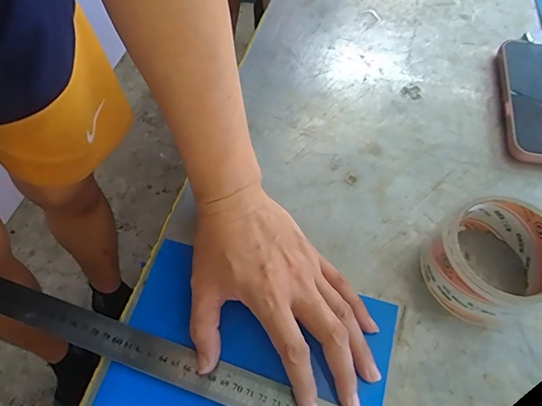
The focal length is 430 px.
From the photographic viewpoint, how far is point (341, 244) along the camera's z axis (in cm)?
37.5

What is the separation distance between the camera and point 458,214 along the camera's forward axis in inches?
13.20

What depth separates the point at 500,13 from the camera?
517mm

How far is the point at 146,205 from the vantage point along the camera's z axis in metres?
1.21

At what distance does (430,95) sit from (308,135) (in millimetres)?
137

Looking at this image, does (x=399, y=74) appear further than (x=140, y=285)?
Yes

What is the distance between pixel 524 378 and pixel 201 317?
0.24 m

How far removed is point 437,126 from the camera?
0.44 meters

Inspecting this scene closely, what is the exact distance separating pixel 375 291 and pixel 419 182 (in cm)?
11.7

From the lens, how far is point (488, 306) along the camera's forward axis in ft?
1.03

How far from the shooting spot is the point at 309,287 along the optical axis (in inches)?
12.43

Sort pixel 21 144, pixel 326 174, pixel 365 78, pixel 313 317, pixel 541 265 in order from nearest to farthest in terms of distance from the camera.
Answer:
pixel 313 317 → pixel 541 265 → pixel 326 174 → pixel 365 78 → pixel 21 144

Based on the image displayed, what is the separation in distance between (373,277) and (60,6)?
452 mm

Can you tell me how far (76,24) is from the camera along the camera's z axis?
52.5cm

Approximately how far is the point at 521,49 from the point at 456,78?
0.08 meters

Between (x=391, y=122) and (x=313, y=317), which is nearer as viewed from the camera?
(x=313, y=317)

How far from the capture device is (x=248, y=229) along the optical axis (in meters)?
0.32

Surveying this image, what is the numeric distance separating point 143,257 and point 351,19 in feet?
2.79

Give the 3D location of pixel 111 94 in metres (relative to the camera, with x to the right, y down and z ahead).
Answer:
(-0.231, -0.158, 0.609)

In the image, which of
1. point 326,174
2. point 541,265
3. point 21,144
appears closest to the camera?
point 541,265

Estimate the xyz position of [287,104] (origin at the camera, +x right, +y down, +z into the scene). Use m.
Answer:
(0.016, -0.102, 0.447)

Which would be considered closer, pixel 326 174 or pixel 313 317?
pixel 313 317

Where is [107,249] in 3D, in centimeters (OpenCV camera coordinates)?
(-32.9, 9.4, 84.2)
